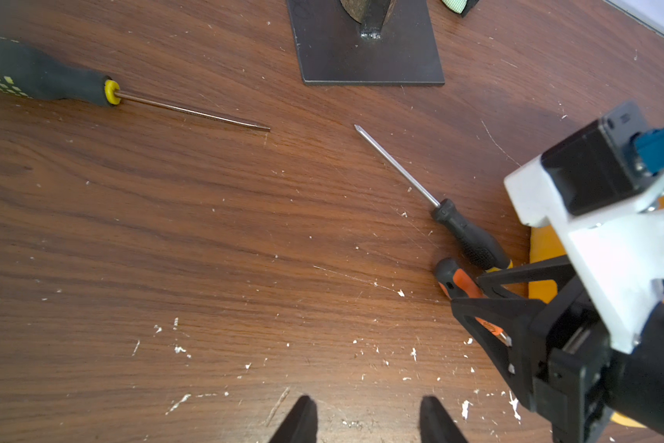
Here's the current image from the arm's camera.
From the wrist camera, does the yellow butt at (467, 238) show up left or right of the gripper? Right.
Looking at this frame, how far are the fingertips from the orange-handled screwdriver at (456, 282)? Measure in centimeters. 15.0 cm.
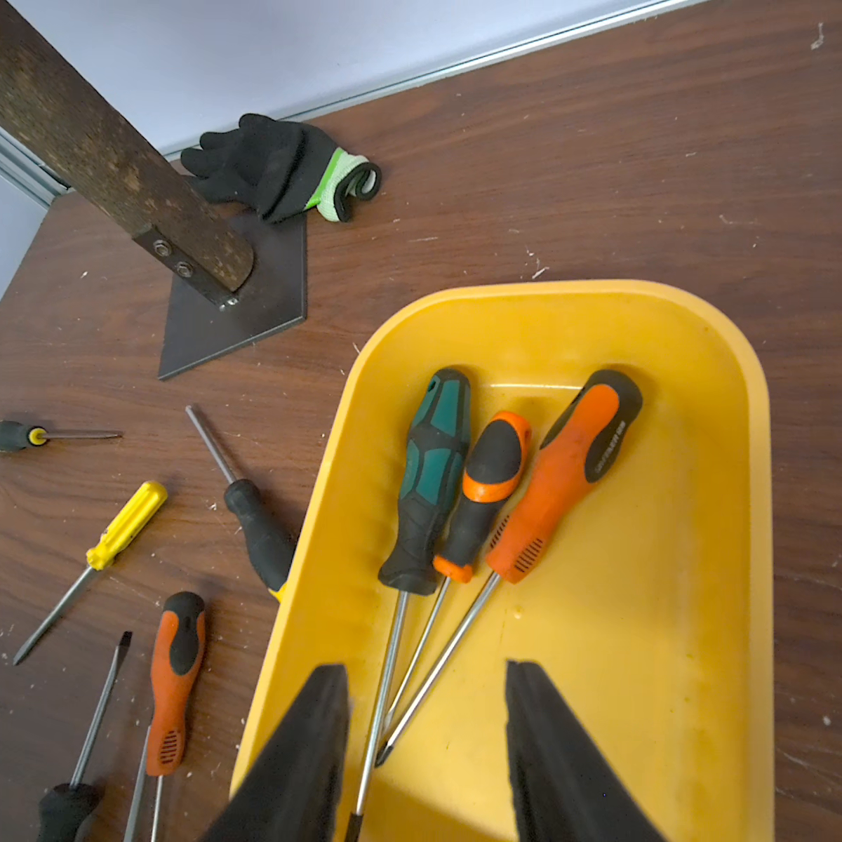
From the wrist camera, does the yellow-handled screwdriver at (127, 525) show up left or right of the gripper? Left.
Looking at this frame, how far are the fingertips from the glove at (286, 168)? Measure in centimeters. 41.1 cm.
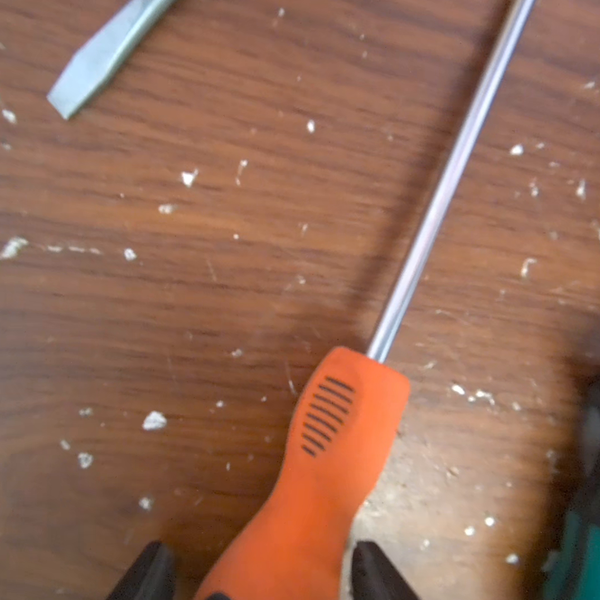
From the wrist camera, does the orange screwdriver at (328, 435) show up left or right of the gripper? Right.
